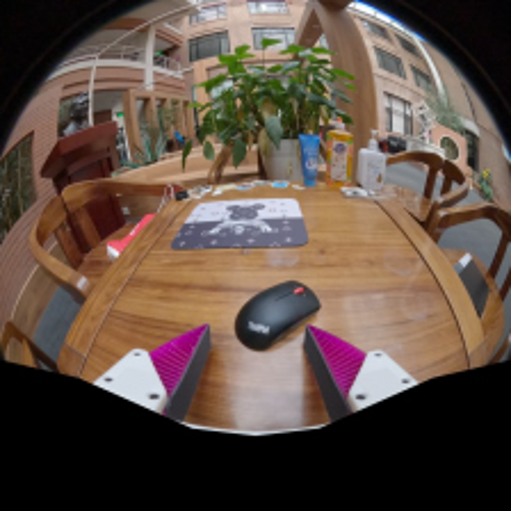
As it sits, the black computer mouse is 29 mm tall.
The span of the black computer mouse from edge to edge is 49 mm.
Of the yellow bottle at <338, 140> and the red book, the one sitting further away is the red book.
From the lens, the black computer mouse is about 193 mm away.
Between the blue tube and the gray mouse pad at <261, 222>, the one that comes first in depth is the gray mouse pad.
